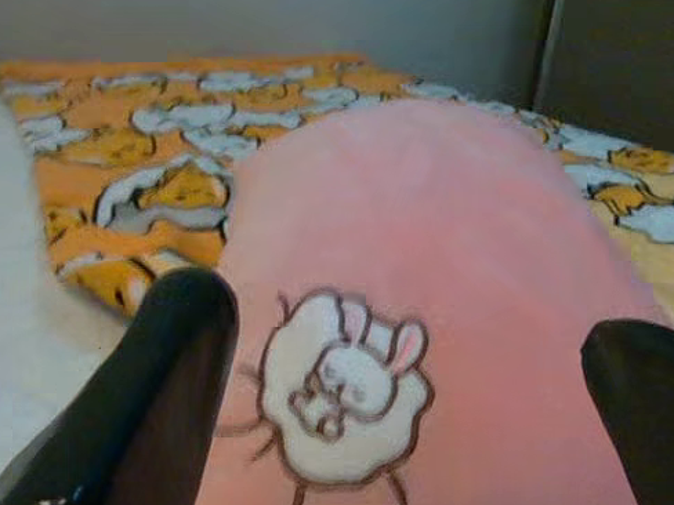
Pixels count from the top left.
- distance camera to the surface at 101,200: 613 mm
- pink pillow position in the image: 435,366
